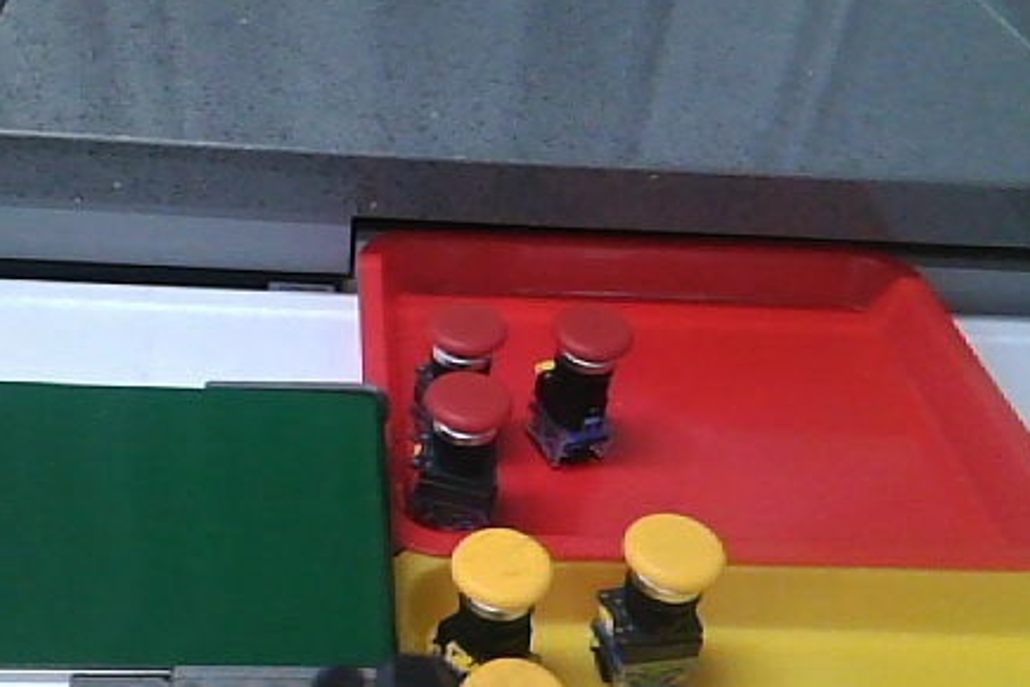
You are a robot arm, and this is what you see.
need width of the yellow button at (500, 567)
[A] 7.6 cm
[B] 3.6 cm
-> [B] 3.6 cm
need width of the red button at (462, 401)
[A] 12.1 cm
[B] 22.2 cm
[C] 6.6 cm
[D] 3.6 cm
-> [D] 3.6 cm
